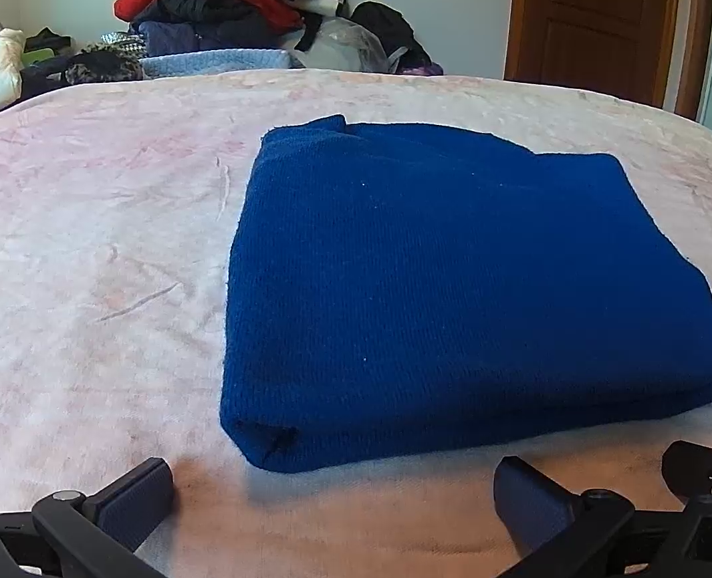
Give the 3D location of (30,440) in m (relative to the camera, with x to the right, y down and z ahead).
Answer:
(-0.094, 0.041, 0.120)

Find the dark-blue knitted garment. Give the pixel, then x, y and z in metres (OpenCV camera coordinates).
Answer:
(447, 302), at (0.028, 0.004, 0.152)

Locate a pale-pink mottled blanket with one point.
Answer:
[26,302]

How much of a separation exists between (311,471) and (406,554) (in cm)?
3.4

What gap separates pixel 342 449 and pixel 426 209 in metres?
0.100

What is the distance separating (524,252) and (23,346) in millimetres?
182

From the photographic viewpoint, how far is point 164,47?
1.206 m

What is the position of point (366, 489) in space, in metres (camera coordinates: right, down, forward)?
(0.003, 0.050, 0.121)

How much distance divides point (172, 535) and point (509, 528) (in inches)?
3.26

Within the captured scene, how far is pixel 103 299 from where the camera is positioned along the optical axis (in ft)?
0.587

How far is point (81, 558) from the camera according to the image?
0.064m

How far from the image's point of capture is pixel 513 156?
26.0 cm

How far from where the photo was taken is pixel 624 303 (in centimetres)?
15.2

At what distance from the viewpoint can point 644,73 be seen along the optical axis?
1915 millimetres

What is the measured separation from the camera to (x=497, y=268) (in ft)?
0.539

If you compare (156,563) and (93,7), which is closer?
(156,563)

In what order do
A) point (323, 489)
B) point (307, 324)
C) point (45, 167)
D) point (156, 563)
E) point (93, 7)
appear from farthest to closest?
1. point (93, 7)
2. point (45, 167)
3. point (307, 324)
4. point (323, 489)
5. point (156, 563)

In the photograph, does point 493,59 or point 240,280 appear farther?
point 493,59

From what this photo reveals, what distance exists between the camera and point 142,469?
0.107m
